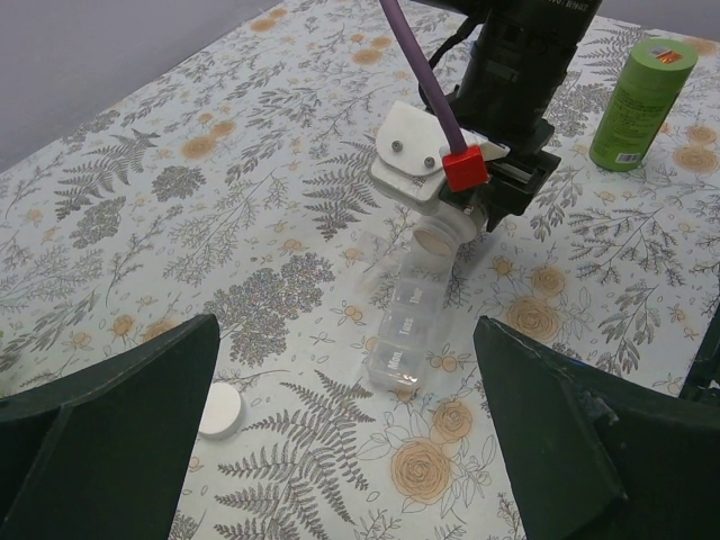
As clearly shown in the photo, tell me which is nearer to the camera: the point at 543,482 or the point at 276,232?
the point at 543,482

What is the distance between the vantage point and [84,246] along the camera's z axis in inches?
17.48

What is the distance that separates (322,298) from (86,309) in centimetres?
21.7

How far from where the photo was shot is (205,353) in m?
0.14

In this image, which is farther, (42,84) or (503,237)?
(42,84)

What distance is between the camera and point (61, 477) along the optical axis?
7.0 centimetres

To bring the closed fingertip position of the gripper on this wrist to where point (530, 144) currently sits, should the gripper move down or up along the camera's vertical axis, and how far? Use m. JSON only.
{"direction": "up", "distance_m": 0.098}

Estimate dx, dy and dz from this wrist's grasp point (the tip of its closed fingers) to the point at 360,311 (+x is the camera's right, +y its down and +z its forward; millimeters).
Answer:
(9, 13, 220)

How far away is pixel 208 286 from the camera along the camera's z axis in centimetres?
39.9

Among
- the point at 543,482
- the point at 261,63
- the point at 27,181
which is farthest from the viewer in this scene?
the point at 261,63

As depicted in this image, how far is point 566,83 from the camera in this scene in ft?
1.71

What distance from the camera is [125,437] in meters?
0.09

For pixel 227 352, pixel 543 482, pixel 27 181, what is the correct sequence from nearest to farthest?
pixel 543 482 → pixel 227 352 → pixel 27 181

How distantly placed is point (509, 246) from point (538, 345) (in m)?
0.30

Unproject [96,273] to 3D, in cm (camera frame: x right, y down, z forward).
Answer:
(-24.6, 0.0, 42.2)

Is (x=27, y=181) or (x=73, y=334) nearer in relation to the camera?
(x=73, y=334)

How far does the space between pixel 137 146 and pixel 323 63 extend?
266 mm

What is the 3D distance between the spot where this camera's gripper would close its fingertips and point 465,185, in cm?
10.3

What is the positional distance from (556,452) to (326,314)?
11.23 inches

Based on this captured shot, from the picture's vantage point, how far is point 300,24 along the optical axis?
67.2 centimetres

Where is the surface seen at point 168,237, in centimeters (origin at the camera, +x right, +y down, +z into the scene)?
(-18.3, -3.6, 44.0)

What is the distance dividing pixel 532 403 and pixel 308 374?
254mm

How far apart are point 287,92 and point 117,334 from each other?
0.36m

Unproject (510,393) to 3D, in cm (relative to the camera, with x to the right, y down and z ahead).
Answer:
(4.3, 3.2, 11.9)

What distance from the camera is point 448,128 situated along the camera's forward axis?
0.642ft

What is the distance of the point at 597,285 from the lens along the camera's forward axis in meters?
0.36

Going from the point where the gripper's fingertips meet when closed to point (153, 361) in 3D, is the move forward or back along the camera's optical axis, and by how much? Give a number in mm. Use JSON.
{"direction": "back", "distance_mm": 48}
